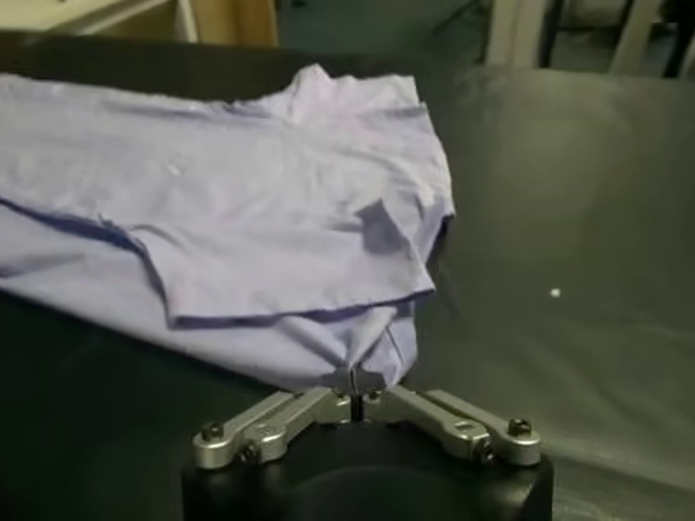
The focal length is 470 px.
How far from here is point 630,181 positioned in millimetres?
413

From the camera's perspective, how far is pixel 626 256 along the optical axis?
337 mm

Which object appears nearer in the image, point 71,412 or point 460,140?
point 71,412

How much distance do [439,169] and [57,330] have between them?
0.310 metres

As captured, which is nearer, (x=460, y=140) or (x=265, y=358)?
(x=265, y=358)

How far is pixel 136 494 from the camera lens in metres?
0.208

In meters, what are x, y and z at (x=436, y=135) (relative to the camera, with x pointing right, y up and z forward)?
(0.091, 0.129, 0.487)

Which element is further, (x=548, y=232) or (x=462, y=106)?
(x=462, y=106)

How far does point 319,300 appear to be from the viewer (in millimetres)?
286

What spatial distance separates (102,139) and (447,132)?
354 millimetres

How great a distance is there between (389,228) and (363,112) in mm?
214

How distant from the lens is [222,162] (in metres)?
0.418

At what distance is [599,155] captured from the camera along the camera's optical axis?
17.71 inches

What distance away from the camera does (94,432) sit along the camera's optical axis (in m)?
0.231

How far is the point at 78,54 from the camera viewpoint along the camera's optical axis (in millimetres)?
720

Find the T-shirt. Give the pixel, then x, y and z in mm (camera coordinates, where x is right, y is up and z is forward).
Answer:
(184, 198), at (-132, 50, 373)

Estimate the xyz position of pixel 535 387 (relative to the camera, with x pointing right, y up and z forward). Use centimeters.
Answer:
(10.1, -6.8, 25.4)
